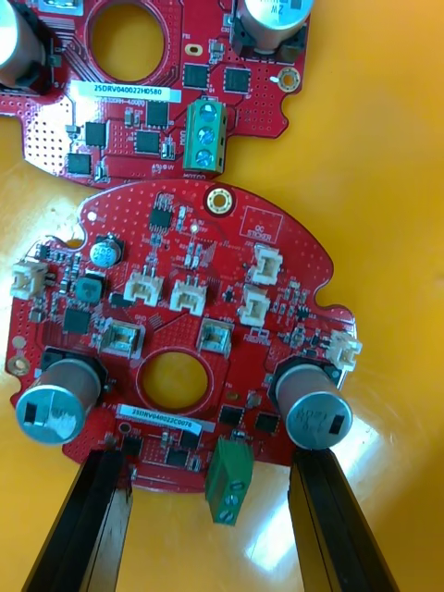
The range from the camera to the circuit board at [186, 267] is 8.8 centimetres.
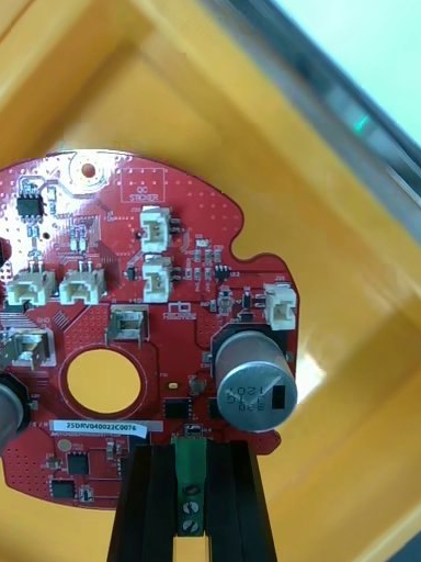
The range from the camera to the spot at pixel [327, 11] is 21.7 centimetres.
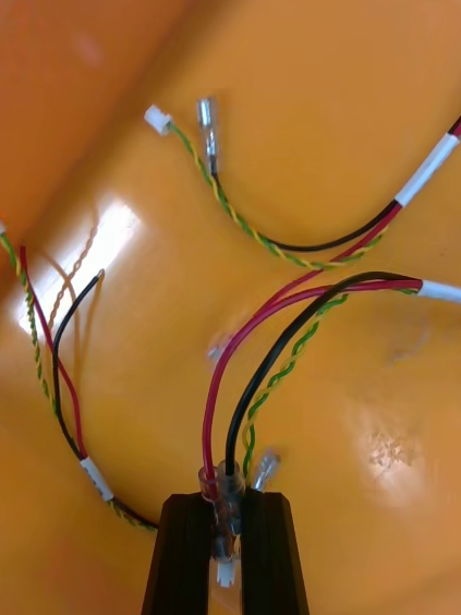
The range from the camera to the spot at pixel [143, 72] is 12.8 centimetres.
